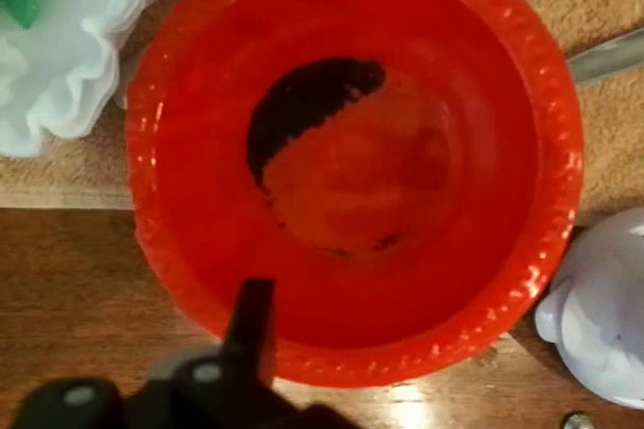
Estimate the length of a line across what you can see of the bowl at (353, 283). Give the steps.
Physical span ≈ 14.6 cm
Edges: (127, 174), (582, 135)
Apparent span = √((582 − 127)² + (174 − 135)²) = 457 px
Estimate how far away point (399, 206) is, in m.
0.278
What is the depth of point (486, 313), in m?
0.230
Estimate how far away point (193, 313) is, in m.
0.239
